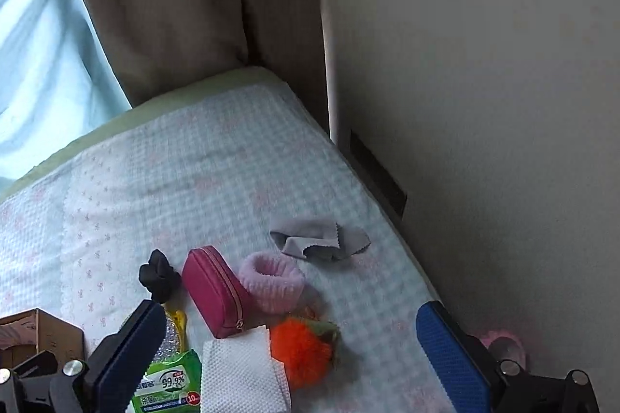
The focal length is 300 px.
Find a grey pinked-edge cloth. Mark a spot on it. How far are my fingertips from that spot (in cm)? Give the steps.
Where the fingertips would meet: pixel (292, 302), depth ≈ 12.9 cm
Grey pinked-edge cloth: pixel (301, 237), depth ≈ 37.2 cm
Forward = object depth - fingertip depth = 37.2 - 12.9 = 24.3 cm
Right of the fingertips ≈ 1.2 cm
Down from the fingertips ≈ -1.6 cm
Distance = √(forward² + right² + down²) = √(24.3² + 1.2² + (-1.6)²) = 24.4 cm
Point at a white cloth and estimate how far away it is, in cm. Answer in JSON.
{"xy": [244, 385], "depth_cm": 28.1}
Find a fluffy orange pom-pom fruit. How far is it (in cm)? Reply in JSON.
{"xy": [306, 357], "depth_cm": 26.8}
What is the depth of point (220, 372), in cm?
29.5
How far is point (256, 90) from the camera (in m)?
0.61
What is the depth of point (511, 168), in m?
0.31
